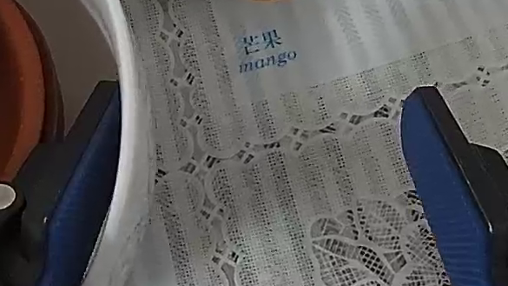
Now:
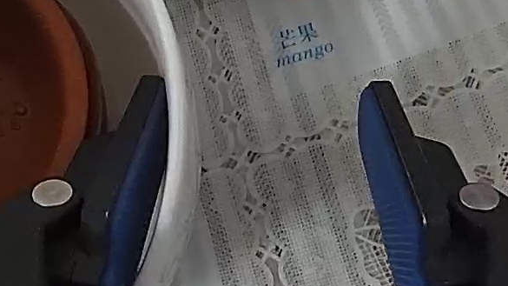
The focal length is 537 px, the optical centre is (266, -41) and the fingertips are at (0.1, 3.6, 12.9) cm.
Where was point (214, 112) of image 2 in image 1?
[175, 116]
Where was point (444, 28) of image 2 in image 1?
[409, 39]
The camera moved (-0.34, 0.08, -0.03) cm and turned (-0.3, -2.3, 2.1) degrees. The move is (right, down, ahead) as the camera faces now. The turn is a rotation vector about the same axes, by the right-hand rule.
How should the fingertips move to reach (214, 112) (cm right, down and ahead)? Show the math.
Match in image 1: (175, 116)
Lens distortion: too large to triangulate
Depth ≈ 14.4 cm
Right of the camera ≈ -1.4 cm
Down from the camera ≈ 4.3 cm
Offset = (right, down, depth) - fingertips = (-1.4, 4.3, 14.4) - (0.1, 3.6, 12.9) = (-1.5, 0.7, 1.5) cm
Would the fingertips close on that exact spot? maybe
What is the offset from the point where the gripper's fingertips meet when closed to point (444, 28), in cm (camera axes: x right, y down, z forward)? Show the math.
Match in image 1: (409, 39)
Lens distortion: small
Without the rotation = (409, 39) rotated by (0.3, 2.3, -2.1) degrees = (435, 31)
Shift in x = 435 - 444 = -9 px, too small to triangulate
Depth ≈ 14.8 cm
Right of the camera ≈ 5.1 cm
Down from the camera ≈ 2.0 cm
Offset = (right, down, depth) - fingertips = (5.1, 2.0, 14.8) - (0.1, 3.6, 12.9) = (5.0, -1.6, 1.9) cm
Would the fingertips close on that exact spot? no
